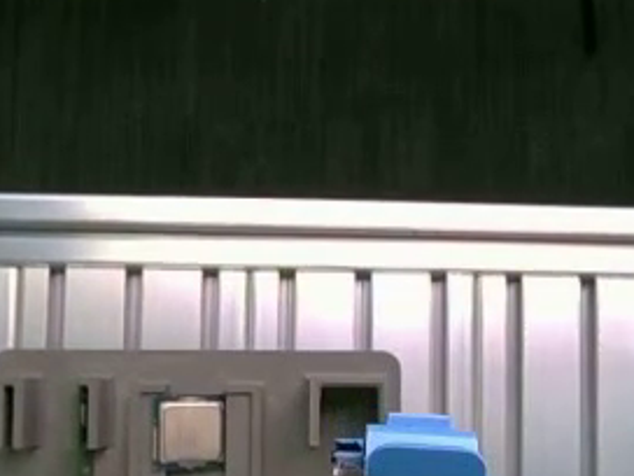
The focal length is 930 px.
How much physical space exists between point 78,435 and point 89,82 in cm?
98.2

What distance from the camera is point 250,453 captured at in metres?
0.449

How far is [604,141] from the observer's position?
4.427 feet

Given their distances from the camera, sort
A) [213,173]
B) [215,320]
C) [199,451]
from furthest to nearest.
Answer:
1. [213,173]
2. [215,320]
3. [199,451]

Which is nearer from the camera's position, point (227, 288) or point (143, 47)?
point (227, 288)

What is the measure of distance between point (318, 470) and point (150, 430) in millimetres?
86

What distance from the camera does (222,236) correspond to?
0.487 metres

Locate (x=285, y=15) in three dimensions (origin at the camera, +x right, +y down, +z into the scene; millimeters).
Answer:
(-44, -316, 1372)

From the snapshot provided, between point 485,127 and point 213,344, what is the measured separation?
0.946 m

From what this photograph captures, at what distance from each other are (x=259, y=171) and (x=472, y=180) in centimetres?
30.2

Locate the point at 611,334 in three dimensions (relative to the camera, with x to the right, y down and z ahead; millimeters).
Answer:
(156, 51, 480)

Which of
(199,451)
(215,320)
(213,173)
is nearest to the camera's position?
(199,451)

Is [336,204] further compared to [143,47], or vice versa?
[143,47]

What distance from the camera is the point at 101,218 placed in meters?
0.484

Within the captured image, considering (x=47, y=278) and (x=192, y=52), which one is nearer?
(x=47, y=278)

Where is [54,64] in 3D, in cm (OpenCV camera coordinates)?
(-37.1, -24.2, 135.4)

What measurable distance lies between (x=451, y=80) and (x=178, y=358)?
97.5cm

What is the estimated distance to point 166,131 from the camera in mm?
1337

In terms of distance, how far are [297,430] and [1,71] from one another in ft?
3.434

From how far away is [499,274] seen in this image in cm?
48.7

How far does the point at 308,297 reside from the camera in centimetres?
48.0

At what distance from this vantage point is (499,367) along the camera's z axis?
47.6 cm

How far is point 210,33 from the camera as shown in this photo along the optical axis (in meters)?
1.365
